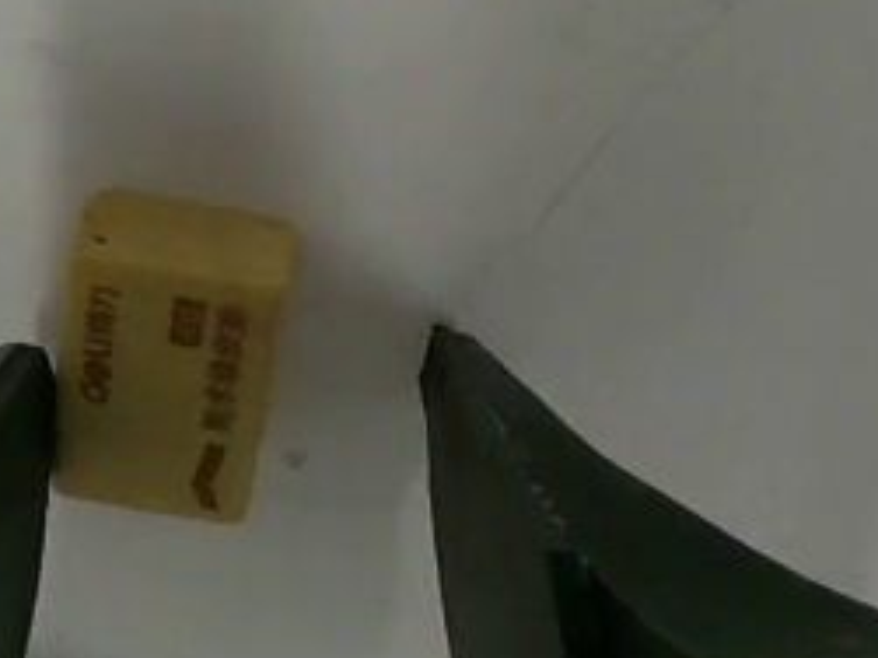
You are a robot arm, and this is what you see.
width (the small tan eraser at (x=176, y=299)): 21 mm
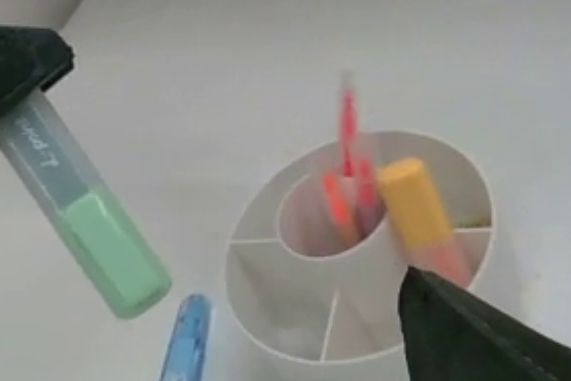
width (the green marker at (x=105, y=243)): 22 mm
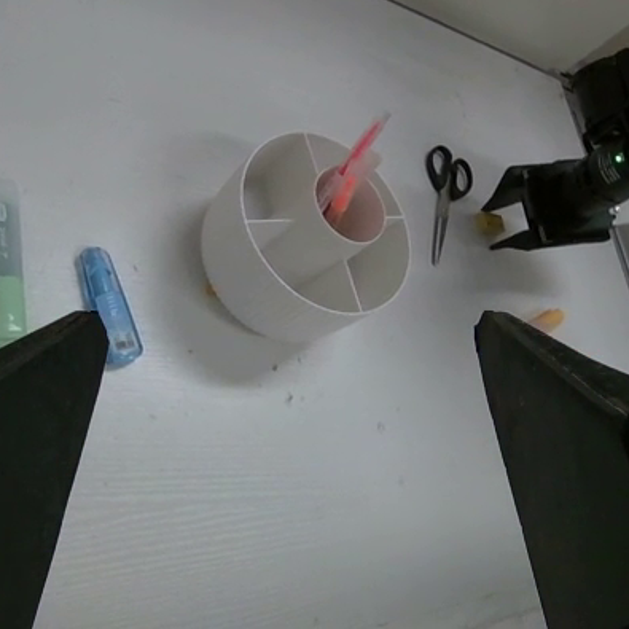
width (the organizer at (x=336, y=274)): 161 mm
